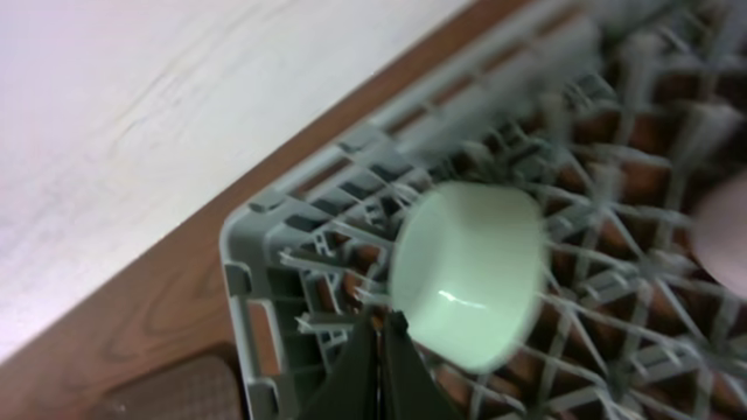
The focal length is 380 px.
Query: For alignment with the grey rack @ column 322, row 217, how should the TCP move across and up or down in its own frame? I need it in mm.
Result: Move 48mm left and 91mm down.
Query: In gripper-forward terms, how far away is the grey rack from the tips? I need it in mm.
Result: It's 261mm.
